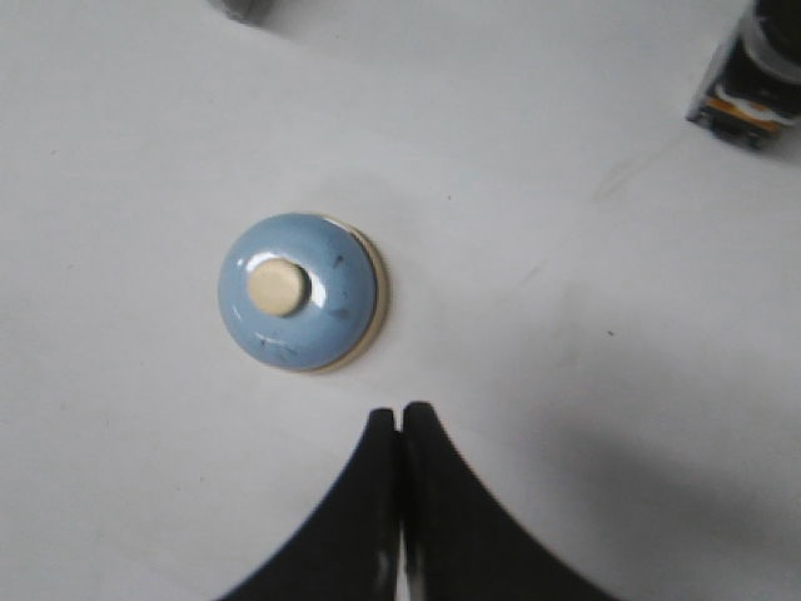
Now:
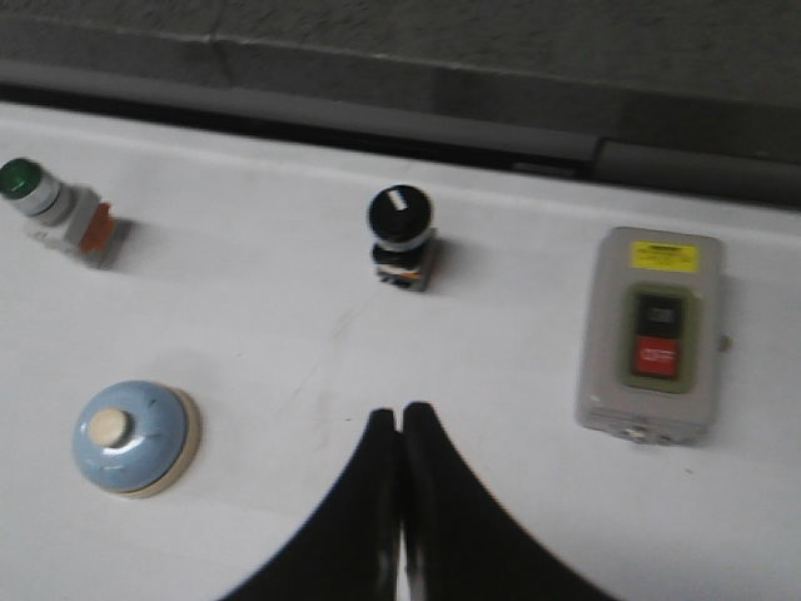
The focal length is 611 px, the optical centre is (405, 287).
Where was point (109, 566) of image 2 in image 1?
[255, 454]
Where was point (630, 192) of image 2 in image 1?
out of view
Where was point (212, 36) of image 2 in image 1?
out of view
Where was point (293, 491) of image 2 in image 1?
[513, 412]
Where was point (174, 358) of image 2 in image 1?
[354, 186]
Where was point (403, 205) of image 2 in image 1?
out of view
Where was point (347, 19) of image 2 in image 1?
out of view
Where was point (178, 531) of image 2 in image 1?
[349, 429]
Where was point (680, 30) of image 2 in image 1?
out of view
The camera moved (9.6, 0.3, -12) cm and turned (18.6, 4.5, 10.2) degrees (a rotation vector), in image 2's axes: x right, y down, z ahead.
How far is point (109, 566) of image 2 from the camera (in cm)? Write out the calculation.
Match in image 1: (255, 454)
Lens distortion: small
Without the rotation = (255, 454) rotated by (-18.6, -4.5, -10.2) degrees = (231, 740)
Parallax in y = 740 - 566 = 174 px
Pixels from centre = 740 - 287 = 453 px
Depth = (focal length * move down - pixels from centre * move ahead) / parallax = (611 * 0.3 - 453 * (-12)) / 174 = (183.3 - (-5436)) / 174 = 5619.3 / 174 = 32.3 cm
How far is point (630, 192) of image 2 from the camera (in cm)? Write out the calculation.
Match in image 1: out of view, so can't triangulate
Depth ~ 37.3 cm
